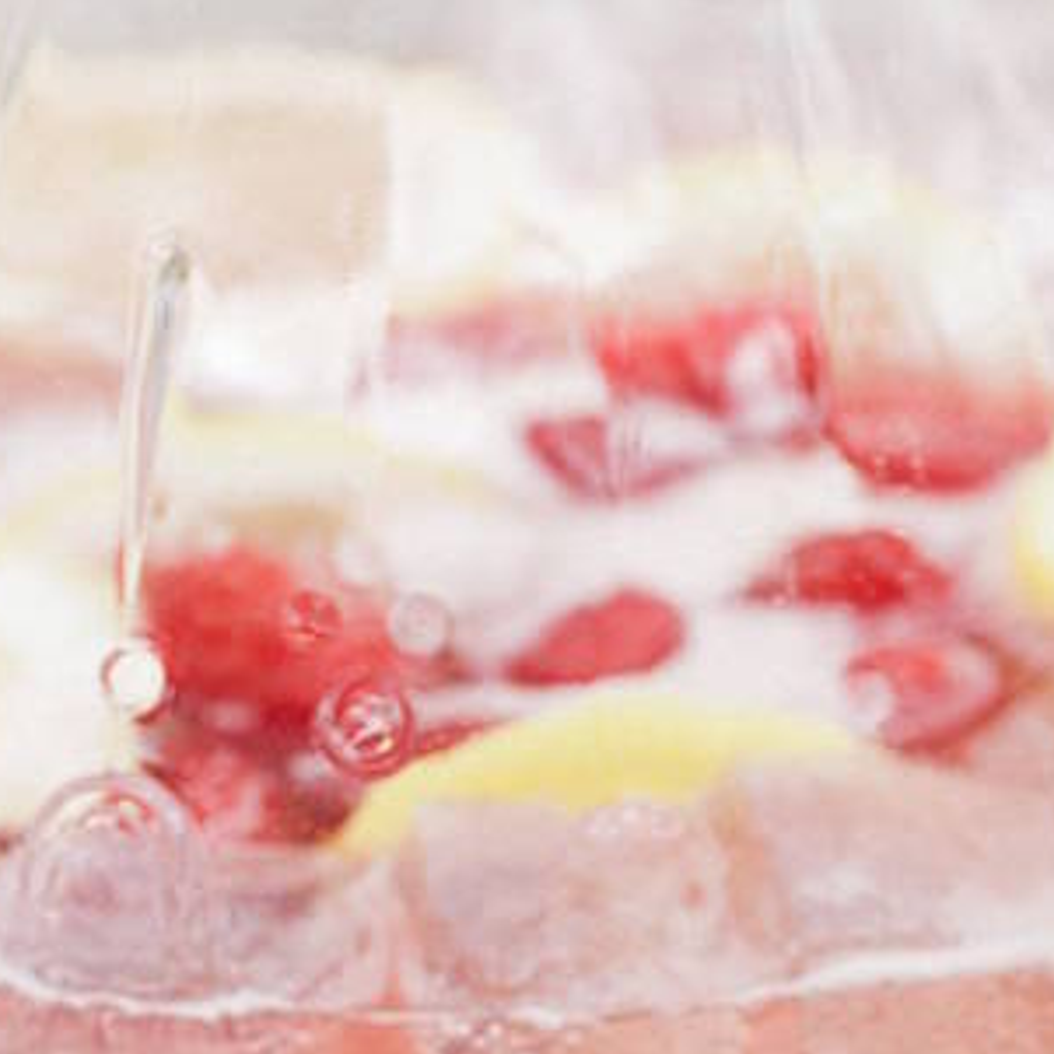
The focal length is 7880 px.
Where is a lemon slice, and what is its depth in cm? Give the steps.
Position in the image: (600, 758)
Edge pixels: (341, 828), (852, 733)
Size in the image = √((852 − 341)² + (828 − 733)²) = 520 px
Actual size ≈ 4.0 cm
Distance = focal length × actual size / size in the image = 7880 × 4.0 / 520 = 60.6 cm
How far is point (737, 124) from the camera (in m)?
0.64
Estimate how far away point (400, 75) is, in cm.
63.2
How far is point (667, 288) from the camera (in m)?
0.63
